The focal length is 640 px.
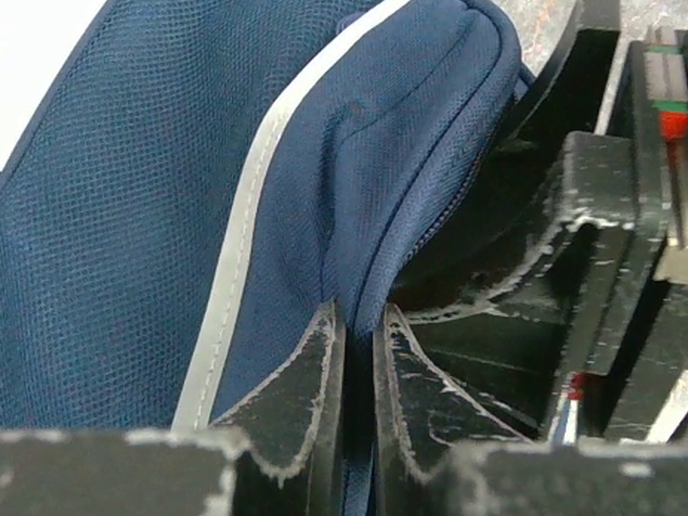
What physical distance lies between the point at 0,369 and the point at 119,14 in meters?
0.118

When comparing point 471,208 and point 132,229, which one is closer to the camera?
point 471,208

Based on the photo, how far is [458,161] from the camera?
140 millimetres

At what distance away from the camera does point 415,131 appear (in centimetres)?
14.5

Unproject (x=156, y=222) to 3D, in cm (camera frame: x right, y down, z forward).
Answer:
(-5.9, -1.1, 20.4)

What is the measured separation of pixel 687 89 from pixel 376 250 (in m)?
0.072

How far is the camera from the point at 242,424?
3.28 inches

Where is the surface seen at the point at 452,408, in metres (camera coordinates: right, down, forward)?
(0.015, 0.020, 0.087)

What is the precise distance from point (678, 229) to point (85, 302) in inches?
6.48

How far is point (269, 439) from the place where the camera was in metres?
0.077

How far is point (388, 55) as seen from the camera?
0.164m

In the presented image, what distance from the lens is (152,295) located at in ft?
0.663

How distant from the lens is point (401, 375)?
10.0 centimetres

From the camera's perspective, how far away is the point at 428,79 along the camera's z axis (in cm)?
15.7

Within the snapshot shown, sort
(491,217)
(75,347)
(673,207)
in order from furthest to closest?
1. (75,347)
2. (491,217)
3. (673,207)

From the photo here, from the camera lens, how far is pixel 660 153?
0.115m

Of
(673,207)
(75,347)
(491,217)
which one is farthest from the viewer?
(75,347)

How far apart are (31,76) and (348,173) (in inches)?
4.99

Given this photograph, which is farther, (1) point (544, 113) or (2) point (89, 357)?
(2) point (89, 357)

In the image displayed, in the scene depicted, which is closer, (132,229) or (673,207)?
(673,207)

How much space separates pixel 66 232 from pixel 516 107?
139 millimetres

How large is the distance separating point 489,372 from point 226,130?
0.368ft

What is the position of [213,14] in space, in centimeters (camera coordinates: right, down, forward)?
(-4.4, -8.2, 21.5)
